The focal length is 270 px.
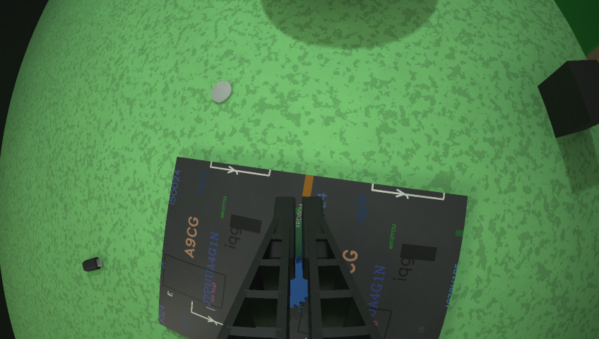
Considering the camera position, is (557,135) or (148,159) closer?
(557,135)

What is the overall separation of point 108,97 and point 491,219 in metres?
0.38

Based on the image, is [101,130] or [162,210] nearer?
[162,210]

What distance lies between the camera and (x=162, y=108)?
0.22m

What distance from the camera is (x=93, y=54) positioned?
0.892 feet

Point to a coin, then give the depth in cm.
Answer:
[221, 92], 20.1 cm

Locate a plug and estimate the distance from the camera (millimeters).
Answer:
(92, 264), 204 millimeters

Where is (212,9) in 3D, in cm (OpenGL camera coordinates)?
(-8.7, 16.1, -22.5)

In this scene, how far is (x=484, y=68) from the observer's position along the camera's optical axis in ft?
0.52

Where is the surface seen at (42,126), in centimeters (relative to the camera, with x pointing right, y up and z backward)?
(-41.9, 7.0, -28.6)

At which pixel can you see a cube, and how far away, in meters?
(572, 97), 0.109 meters

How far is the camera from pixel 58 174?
251mm

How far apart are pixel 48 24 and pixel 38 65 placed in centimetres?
16.4

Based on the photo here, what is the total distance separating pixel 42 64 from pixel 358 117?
2.059ft

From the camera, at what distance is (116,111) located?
0.768 feet

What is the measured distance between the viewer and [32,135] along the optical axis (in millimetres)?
296

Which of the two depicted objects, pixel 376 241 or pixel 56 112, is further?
pixel 56 112

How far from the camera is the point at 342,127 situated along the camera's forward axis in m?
0.18

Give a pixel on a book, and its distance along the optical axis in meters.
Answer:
(362, 219), 0.155 meters

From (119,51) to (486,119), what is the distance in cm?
38.3

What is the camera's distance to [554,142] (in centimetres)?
13.7
